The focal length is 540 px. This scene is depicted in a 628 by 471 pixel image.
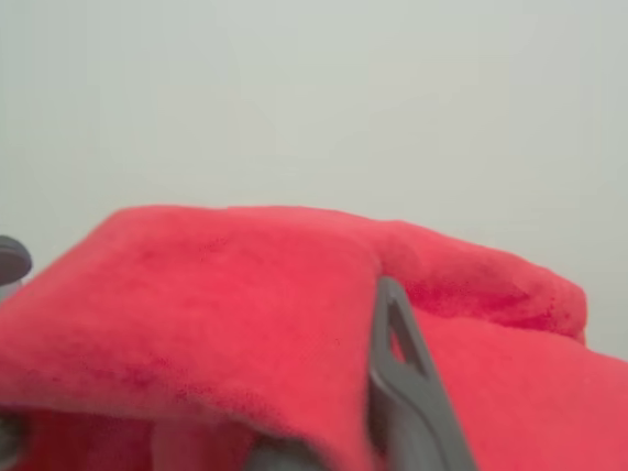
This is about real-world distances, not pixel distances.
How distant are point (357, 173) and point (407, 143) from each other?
66mm

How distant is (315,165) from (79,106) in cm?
31.7

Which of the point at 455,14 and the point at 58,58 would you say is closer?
the point at 455,14

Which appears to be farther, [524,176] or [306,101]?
[306,101]

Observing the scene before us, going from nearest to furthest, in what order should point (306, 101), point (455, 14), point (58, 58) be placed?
point (455, 14) → point (306, 101) → point (58, 58)

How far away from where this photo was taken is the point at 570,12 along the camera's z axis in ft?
1.561

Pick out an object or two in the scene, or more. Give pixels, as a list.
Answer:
- plain red soft fabric garment (216,313)

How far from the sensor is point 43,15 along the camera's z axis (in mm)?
679

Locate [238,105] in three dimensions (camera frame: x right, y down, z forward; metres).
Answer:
(-0.085, -0.147, 0.628)

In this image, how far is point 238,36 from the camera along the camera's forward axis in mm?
600

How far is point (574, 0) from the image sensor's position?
0.471 m

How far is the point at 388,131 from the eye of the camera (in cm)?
57.5

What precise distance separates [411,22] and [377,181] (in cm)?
16.5

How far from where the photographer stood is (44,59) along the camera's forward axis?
27.58 inches

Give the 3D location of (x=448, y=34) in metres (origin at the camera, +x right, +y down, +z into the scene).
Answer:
(0.130, -0.195, 0.521)

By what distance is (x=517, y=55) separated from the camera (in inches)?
19.83

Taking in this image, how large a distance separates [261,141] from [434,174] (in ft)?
0.668

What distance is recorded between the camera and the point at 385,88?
1.839ft
